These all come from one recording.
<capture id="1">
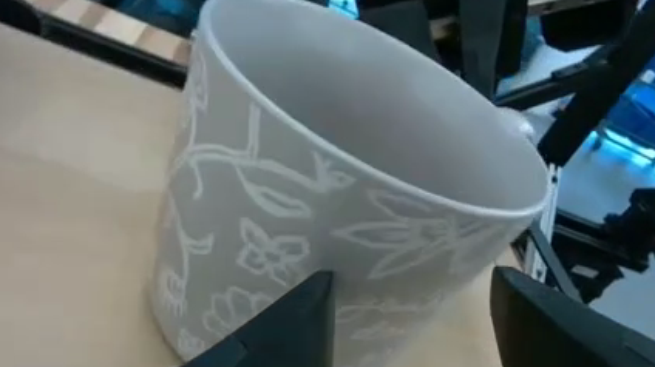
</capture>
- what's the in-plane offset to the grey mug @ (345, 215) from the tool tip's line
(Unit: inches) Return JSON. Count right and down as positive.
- {"right_in": -0.6, "down_in": -0.7}
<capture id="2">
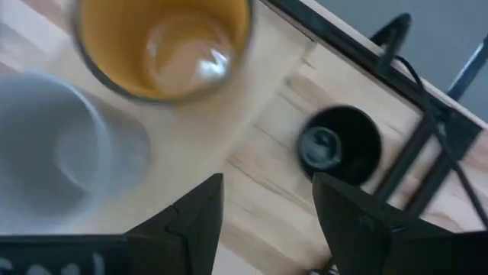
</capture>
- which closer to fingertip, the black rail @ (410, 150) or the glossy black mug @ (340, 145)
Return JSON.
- {"estimate": "glossy black mug"}
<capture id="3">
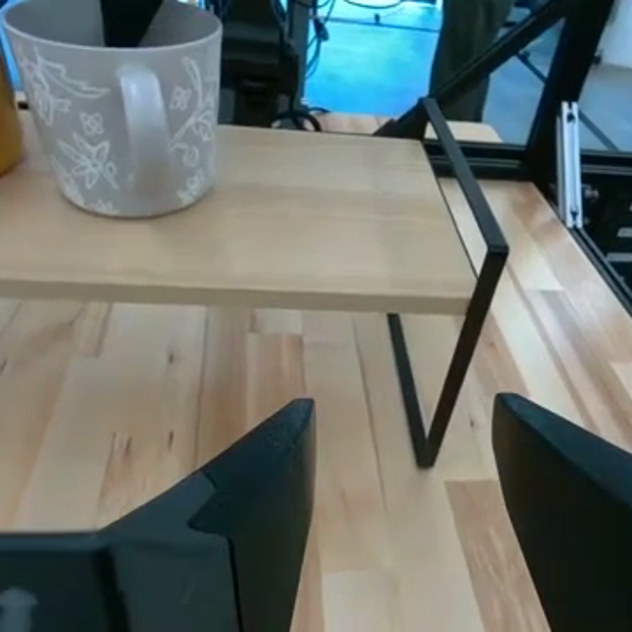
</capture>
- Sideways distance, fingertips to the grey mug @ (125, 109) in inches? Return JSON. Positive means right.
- {"right_in": -4.4}
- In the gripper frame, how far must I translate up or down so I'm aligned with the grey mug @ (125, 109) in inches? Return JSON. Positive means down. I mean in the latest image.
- {"down_in": -2.3}
